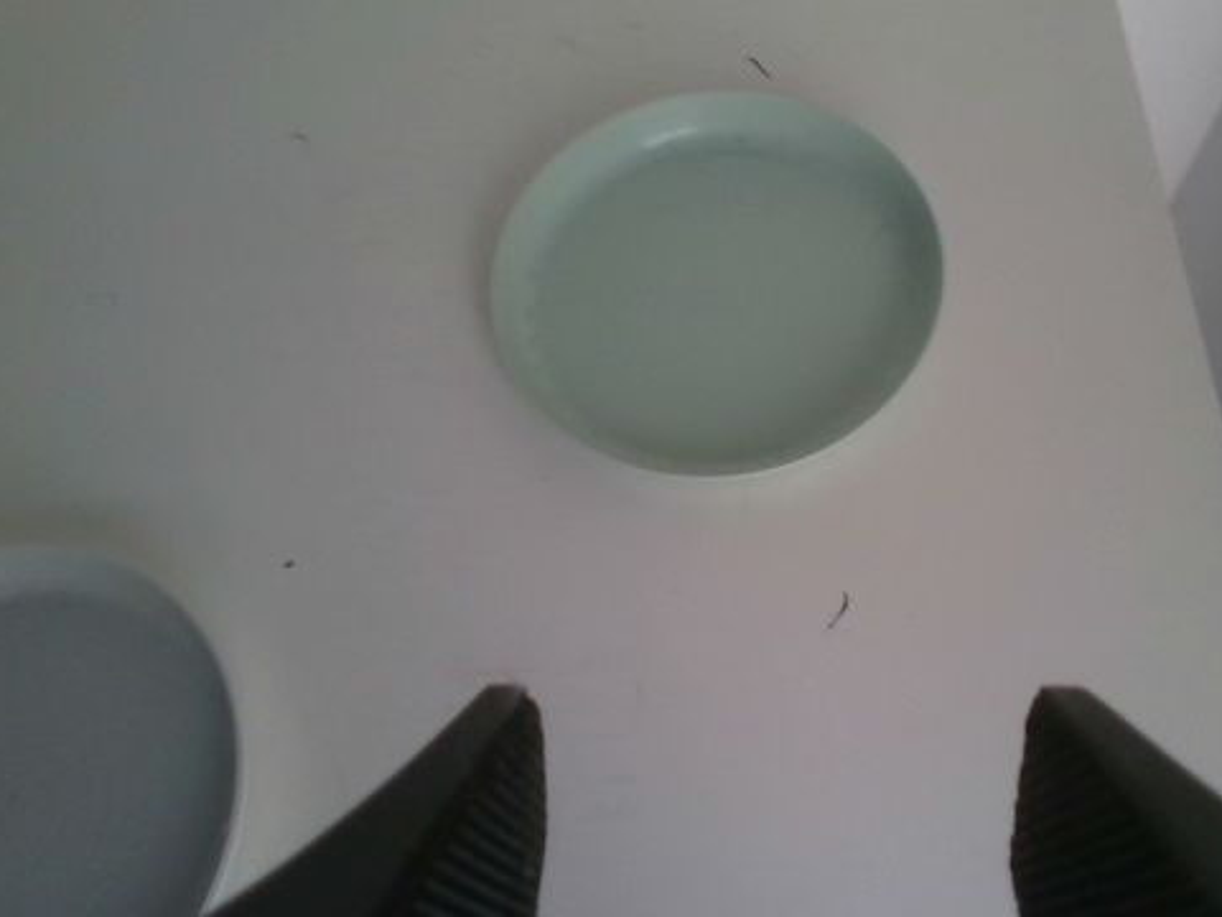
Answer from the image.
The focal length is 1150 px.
[request] I'm about to grab the mint green bowl. How wide is it? Report lengths in inches. Answer in a sentence.
[reply] The mint green bowl is roughly 7.2 inches across.
